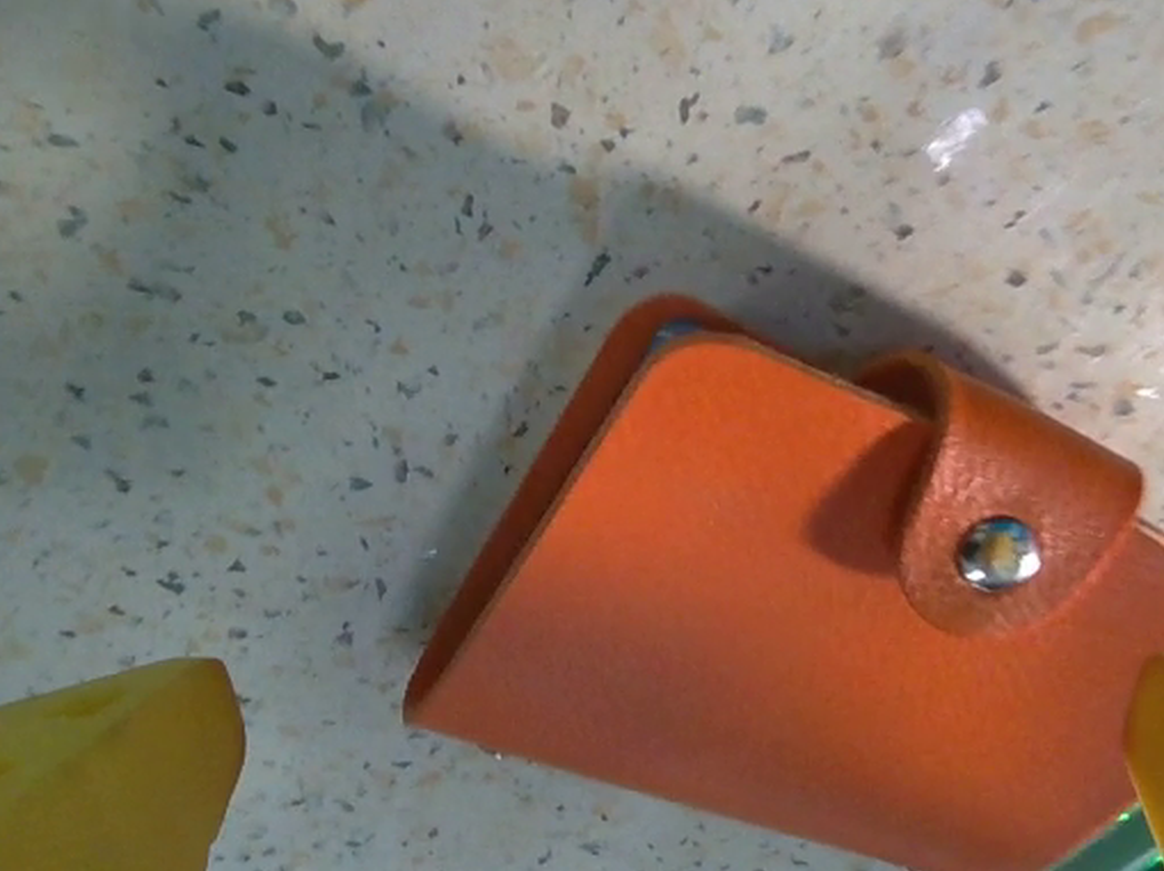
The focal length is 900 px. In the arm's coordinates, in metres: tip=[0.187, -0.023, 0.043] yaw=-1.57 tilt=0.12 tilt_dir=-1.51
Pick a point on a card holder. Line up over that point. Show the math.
Card holder: at (732, 604)
Spot straight below the gripper: (662, 584)
Error right in the picture ≈ 0.009 m
Error up in the picture ≈ -0.004 m
Picture right, in the arm's axes = (cos(yaw), sin(yaw)) = (cos(-1.57), sin(-1.57)) = (0.001, -1.000)
Picture up, in the arm's axes = (-sin(yaw), cos(yaw)) = (1.000, 0.001)
Move = error right * picture right + error up * picture up = 0.009 * (0.001, -1.000) + (-0.004) * (1.000, 0.001) = (-0.004, -0.009) m
New position = tip + move = (0.187, -0.023) + (-0.004, -0.009) = (0.183, -0.032) m
Distance to move = sqrt((-0.004)^2 + (-0.009)^2) = 0.010 m
Lined up before the move (within 0.02 m)? 0.010 < 0.02, so yes
